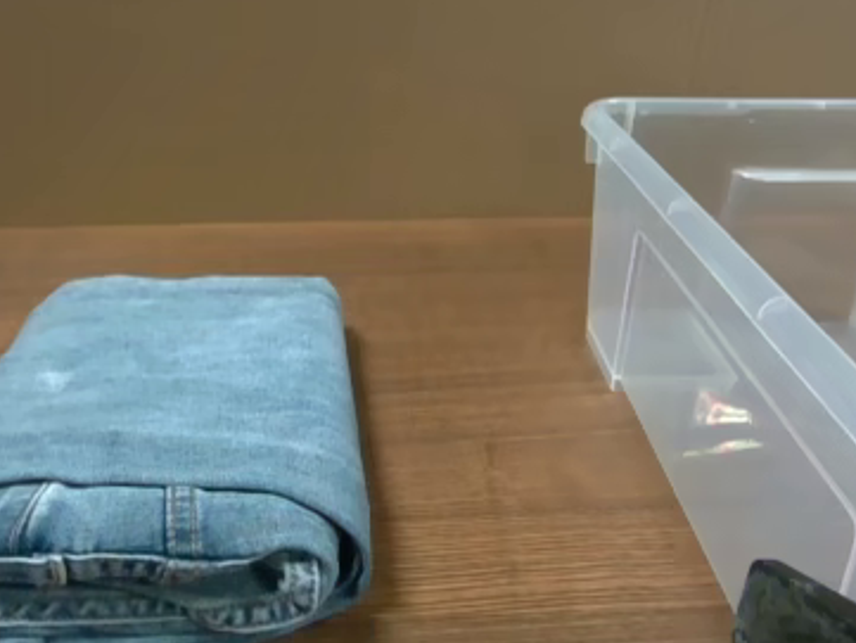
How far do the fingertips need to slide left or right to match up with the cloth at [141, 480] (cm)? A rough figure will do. Left by 8 centimetres.
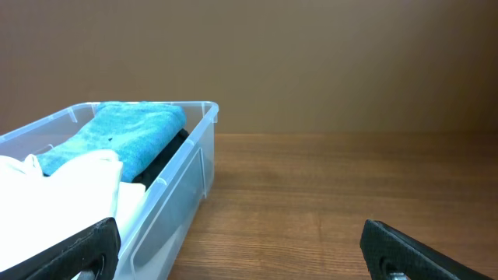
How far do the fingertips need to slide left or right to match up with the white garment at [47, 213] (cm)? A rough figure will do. Left by 17 centimetres.
